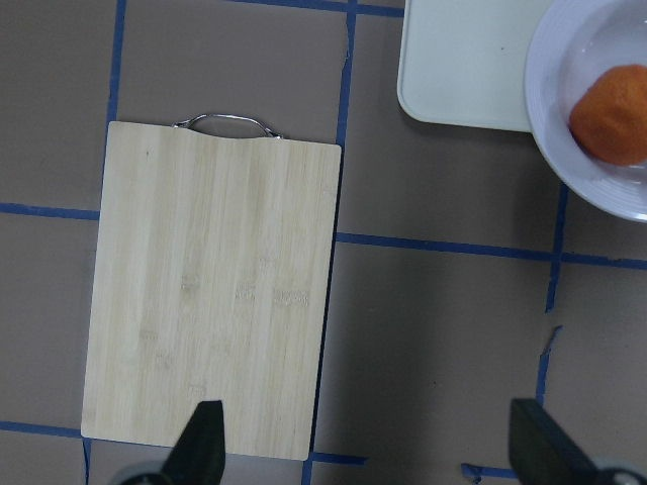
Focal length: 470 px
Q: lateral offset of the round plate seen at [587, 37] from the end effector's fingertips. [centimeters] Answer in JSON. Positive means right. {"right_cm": 21.8}
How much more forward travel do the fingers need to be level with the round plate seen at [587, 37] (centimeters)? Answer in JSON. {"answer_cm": 27.2}
